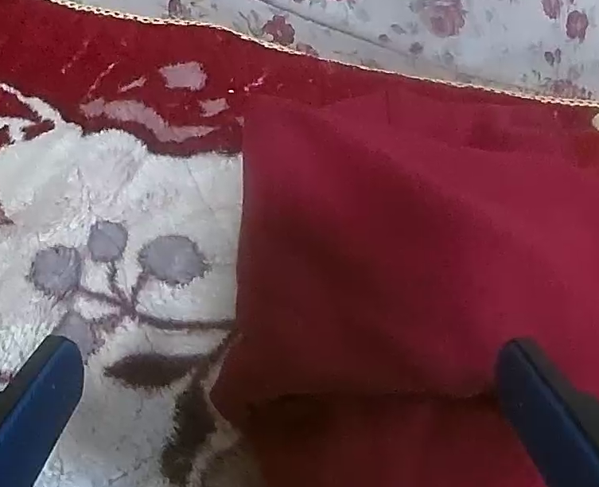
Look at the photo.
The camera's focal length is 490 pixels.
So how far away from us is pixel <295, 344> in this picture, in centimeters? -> Around 14.8 cm.
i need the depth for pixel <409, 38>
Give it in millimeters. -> It's roughly 309 mm from the lens.
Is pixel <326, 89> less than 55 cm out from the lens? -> yes
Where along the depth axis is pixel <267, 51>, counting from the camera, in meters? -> 0.317 m from the camera.
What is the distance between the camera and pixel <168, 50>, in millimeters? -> 296 mm from the camera.
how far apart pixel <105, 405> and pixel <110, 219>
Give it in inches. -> Straight line: 3.3 in.
